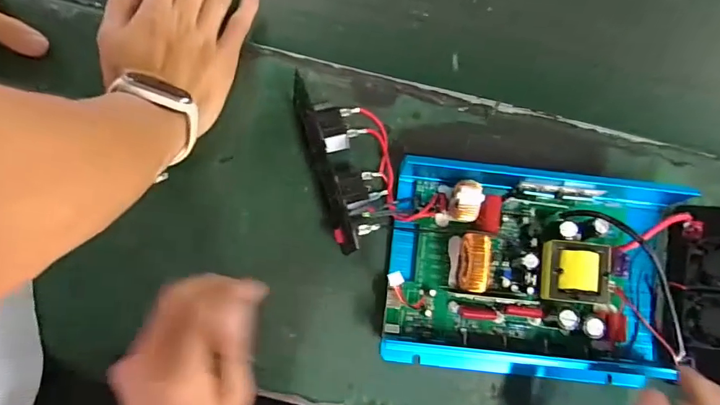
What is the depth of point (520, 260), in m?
0.31
